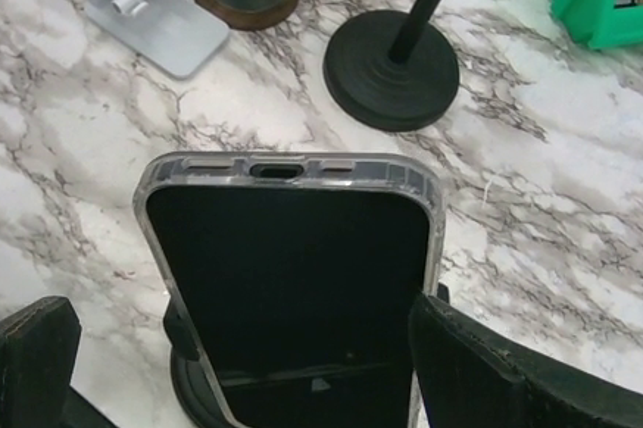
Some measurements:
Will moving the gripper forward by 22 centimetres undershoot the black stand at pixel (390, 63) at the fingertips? Yep.
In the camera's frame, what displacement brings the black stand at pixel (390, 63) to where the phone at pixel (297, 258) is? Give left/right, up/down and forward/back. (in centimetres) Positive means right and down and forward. (-9.3, 14.3, -30.6)
